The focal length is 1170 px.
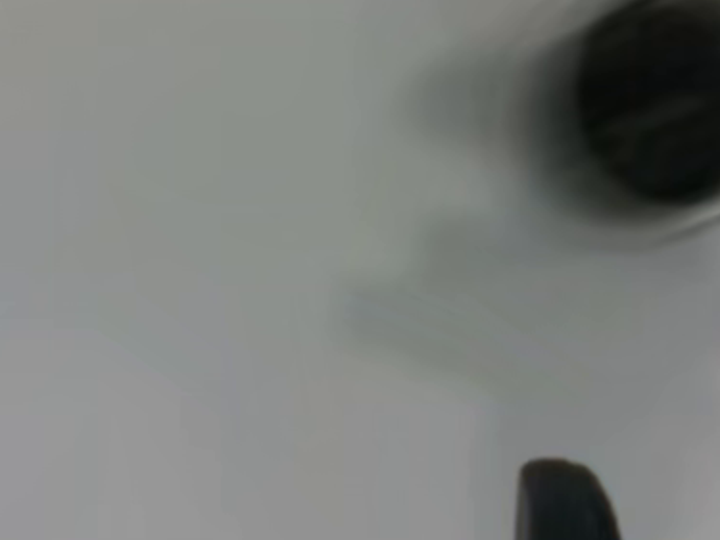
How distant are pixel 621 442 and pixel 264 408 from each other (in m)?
0.139

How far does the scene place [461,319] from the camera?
0.451 m

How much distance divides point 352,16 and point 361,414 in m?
0.154

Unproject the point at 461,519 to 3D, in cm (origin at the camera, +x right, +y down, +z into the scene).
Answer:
(3.9, 9.7, 45.6)

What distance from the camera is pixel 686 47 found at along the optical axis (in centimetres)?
43.0

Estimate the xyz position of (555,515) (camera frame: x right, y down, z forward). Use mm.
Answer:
(19, 24, 113)

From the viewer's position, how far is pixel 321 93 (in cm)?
45.6

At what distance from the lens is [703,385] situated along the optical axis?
0.437m

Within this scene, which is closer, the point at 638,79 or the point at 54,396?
the point at 638,79

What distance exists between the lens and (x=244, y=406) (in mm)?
469

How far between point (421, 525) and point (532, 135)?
157 mm

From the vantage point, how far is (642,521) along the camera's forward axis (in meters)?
0.444

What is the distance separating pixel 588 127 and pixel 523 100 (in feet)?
0.086

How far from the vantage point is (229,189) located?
465 mm

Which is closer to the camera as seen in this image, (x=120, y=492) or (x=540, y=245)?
(x=540, y=245)

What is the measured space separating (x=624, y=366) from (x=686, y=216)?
6.0 cm

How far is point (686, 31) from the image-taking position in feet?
1.409

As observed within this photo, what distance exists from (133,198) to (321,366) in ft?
0.333

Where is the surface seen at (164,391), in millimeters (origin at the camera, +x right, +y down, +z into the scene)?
(-79, 49, 475)

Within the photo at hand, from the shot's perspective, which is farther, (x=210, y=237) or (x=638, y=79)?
(x=210, y=237)

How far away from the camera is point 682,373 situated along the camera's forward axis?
0.438 m
